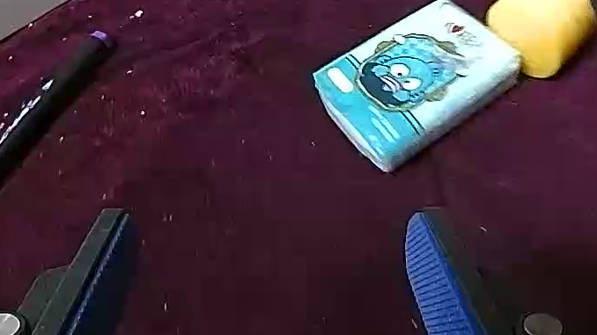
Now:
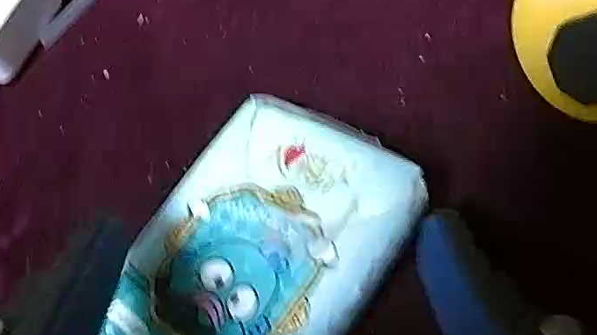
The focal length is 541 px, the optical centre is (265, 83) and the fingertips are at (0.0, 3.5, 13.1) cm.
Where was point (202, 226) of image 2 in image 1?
[398, 46]
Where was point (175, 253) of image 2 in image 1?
[379, 55]
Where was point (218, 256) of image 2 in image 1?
[402, 62]
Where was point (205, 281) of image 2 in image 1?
[391, 71]
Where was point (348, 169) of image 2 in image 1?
[484, 42]
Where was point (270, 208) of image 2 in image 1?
[437, 48]
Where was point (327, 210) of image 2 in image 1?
[467, 54]
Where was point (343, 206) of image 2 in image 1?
[476, 55]
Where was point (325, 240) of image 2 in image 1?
[463, 65]
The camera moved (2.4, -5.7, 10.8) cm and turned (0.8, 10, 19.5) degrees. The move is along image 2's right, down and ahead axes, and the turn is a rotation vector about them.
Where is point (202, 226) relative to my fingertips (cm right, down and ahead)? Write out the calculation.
Match in image 1: (398, 46)
Lens distortion: small
Without the rotation = (398, 46) rotated by (-0.8, -10, -19.5) degrees = (285, 29)
Shift in y = 29 - 226 = -197 px
Pixels from centre = 29 - 83 = -54 px
Depth = (focal length * move down - pixels from centre * move ahead) / shift = (541 * (-5.7) - (-54) * 10.8) / (-197) = (-3083.7 - (-583.2)) / (-197) = -2500.5 / (-197) = 12.7 cm
Right of the camera = (x - centre x) * depth / focal length = (202 - 265) * 12.7 / 541 = -1.5 cm
Down from the camera = (y - centre y) * depth / focal length = (226 - 83) * 12.7 / 541 = 3.4 cm
Offset = (right, down, depth) - fingertips = (-1.5, 3.4, 12.7) - (0.0, 3.5, 13.1) = (-1.5, -0.1, -0.4) cm
If I closed now, would that point be between the fingertips? yes
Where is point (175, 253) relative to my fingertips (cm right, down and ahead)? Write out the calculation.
Match in image 1: (379, 55)
Lens distortion: small
Without the rotation = (379, 55) rotated by (-0.8, -10, -19.5) degrees = (270, 43)
Shift in y = 43 - 253 = -210 px
Pixels from centre = 43 - 83 = -40 px
Depth = (focal length * move down - pixels from centre * move ahead) / shift = (541 * (-5.7) - (-40) * 10.8) / (-210) = (-3083.7 - (-432)) / (-210) = -2651.7 / (-210) = 12.6 cm
Right of the camera ≈ -2.2 cm
Down from the camera ≈ 4.2 cm
Offset = (right, down, depth) - fingertips = (-2.2, 4.2, 12.6) - (0.0, 3.5, 13.1) = (-2.2, 0.7, -0.5) cm
If I closed now, would that point be between the fingertips? maybe
